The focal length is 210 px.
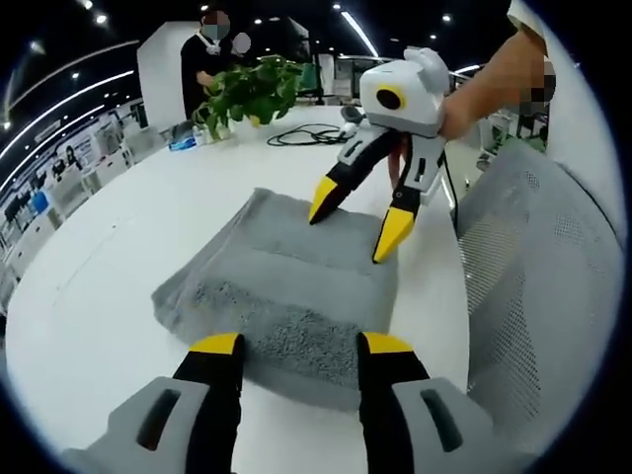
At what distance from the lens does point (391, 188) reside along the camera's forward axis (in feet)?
1.100

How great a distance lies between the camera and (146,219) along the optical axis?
0.305 m

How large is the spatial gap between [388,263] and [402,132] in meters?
0.136

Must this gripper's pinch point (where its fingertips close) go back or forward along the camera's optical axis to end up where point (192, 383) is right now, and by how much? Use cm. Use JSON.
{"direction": "back", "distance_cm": 7.0}

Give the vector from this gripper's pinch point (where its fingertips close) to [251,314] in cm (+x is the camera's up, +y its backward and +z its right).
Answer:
(0.0, -0.6, -3.7)

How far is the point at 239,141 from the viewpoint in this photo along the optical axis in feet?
2.089

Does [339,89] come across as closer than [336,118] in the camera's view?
No

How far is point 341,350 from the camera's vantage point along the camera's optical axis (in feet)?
0.397

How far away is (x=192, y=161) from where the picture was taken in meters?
0.533

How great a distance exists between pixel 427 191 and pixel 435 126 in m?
0.059

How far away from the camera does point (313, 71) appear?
4.424 feet

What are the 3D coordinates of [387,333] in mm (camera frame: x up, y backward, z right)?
(-77, -152, 63)

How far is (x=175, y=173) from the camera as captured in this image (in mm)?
477

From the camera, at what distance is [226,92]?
491mm

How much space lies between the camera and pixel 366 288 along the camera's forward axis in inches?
6.34

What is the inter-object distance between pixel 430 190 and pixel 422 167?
0.023m

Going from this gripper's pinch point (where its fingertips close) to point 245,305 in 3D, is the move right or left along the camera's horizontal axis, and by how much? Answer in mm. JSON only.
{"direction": "left", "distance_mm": 43}

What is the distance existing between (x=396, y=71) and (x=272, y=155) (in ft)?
1.320

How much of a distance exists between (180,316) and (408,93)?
24.0cm

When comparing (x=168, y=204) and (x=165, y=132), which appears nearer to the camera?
(x=168, y=204)

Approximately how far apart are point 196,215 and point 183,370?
0.941 feet

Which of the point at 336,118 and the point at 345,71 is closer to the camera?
the point at 336,118

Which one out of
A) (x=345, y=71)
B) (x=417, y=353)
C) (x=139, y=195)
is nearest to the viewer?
(x=417, y=353)

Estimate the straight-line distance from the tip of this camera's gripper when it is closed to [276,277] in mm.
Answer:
48

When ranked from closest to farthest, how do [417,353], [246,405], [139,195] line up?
[246,405] < [417,353] < [139,195]

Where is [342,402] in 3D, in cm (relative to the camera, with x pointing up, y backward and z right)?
(-10.8, -10.7, 2.1)

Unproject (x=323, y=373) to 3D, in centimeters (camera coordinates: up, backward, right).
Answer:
(-8.4, -11.2, 0.8)
